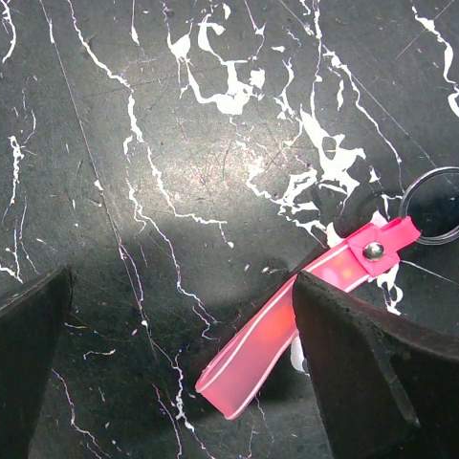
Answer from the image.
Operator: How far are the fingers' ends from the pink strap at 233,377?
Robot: 4.2 cm.
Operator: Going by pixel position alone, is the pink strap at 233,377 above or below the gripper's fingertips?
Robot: Below.
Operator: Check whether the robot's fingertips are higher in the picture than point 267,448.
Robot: Yes.
